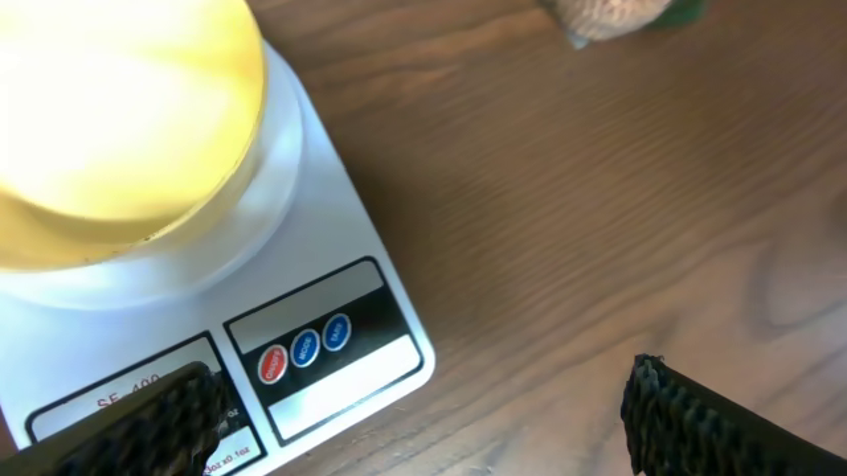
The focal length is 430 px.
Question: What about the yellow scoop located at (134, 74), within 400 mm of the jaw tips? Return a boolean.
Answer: true

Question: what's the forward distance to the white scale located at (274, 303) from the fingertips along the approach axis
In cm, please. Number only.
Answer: 7.8

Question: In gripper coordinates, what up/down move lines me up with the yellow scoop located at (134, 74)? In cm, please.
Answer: up: 5.7

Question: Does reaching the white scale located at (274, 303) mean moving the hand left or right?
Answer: left

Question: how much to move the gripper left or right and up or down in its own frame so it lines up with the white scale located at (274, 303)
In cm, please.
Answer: left: 6.3 / down: 3.1

